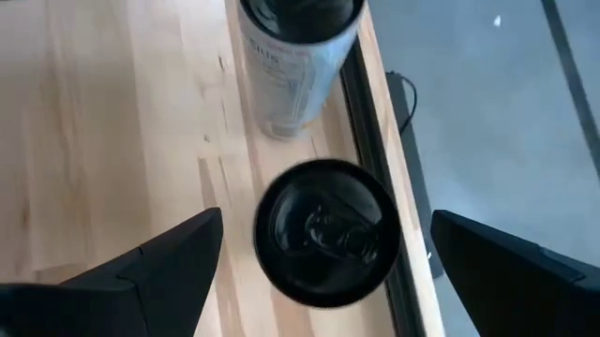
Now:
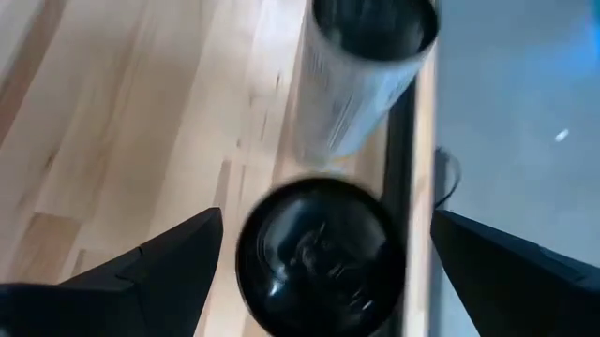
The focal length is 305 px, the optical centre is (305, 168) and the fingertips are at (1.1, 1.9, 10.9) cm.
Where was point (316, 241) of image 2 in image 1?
[319, 219]
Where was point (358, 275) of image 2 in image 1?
[362, 237]
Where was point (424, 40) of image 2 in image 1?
[355, 1]
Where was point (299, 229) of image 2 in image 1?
[302, 213]
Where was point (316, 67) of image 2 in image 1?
[262, 55]
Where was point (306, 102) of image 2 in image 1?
[260, 85]
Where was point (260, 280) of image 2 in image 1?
[279, 260]
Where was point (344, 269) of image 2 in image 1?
[349, 234]
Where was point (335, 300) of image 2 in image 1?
[347, 261]
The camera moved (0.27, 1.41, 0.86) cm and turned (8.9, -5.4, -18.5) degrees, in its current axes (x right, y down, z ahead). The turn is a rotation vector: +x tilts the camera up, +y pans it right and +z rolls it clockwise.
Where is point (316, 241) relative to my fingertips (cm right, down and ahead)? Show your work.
Same point in image 1: (319, 219)
Lens distortion: small
Corrected for the turn = (319, 219) rotated by (-8.9, 5.4, 18.5) degrees = (323, 276)
Parallax in y = 276 - 241 = 35 px
Pixels from centre = 276 - 168 = 108 px
Depth = (focal length · move down - pixels from centre · move ahead) / parallax = (305 · 1.41 - 108 · 0.86) / 35 = (430.05 - 92.88) / 35 = 337.17 / 35 = 9.6 cm
Right of the camera = (x - centre x) · depth / focal length = (316 - 305) · 9.6 / 305 = 0.3 cm
Down from the camera = (y - centre y) · depth / focal length = (241 - 168) · 9.6 / 305 = 2.3 cm
Offset = (right, down, depth) - fingertips = (0.3, 2.3, 9.6) - (1.1, 1.9, 10.9) = (-0.8, 0.4, -1.3) cm
Between the fingers? yes
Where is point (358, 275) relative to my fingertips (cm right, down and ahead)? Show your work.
Same point in image 1: (362, 237)
Lens distortion: small
Corrected for the turn = (362, 237) rotated by (-8.9, 5.4, 18.5) degrees = (361, 311)
Parallax in y = 311 - 275 = 36 px
Pixels from centre = 311 - 168 = 143 px
Depth = (focal length · move down - pixels from centre · move ahead) / parallax = (305 · 1.41 - 143 · 0.86) / 36 = (430.05 - 122.98) / 36 = 307.07 / 36 = 8.5 cm
Right of the camera = (x - centre x) · depth / focal length = (358 - 305) · 8.5 / 305 = 1.5 cm
Down from the camera = (y - centre y) · depth / focal length = (275 - 168) · 8.5 / 305 = 3.0 cm
Offset = (right, down, depth) - fingertips = (1.5, 3.0, 8.5) - (1.1, 1.9, 10.9) = (0.4, 1.1, -2.4) cm
Between the fingers? maybe
